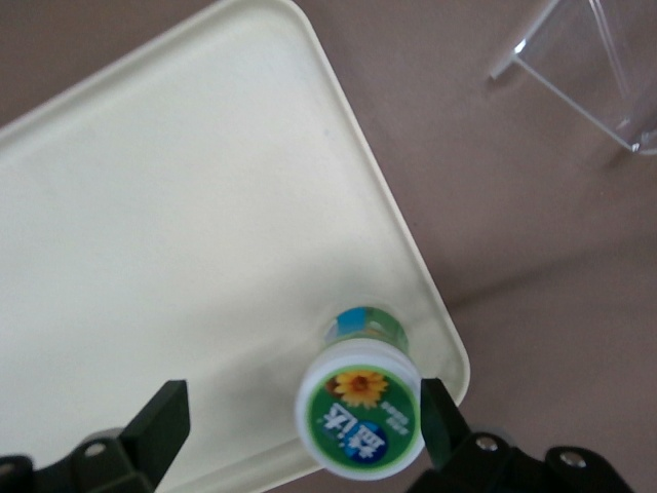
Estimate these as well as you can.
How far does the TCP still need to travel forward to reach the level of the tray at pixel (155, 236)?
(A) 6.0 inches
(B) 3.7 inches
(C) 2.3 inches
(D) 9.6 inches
B
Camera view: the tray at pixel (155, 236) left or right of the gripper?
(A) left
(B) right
A
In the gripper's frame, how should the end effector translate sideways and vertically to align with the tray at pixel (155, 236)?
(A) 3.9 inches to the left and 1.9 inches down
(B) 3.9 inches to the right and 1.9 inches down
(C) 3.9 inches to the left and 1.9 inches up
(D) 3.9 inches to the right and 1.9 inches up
C
